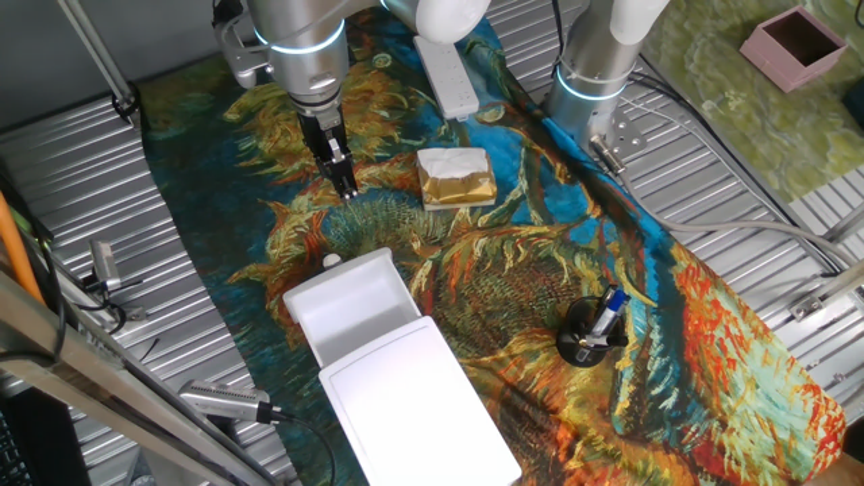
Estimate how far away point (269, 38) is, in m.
0.670
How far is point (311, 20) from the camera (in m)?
0.646
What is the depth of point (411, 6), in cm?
62.3
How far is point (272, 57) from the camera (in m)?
0.700
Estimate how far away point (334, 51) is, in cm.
70.6
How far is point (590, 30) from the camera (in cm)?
97.2
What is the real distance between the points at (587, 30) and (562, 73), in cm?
11.5
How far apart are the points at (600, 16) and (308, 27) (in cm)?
49.3
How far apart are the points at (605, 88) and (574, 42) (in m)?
0.098
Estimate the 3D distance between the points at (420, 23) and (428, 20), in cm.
1.2
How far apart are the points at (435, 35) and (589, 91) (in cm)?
50.5
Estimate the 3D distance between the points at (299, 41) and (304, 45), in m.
0.008
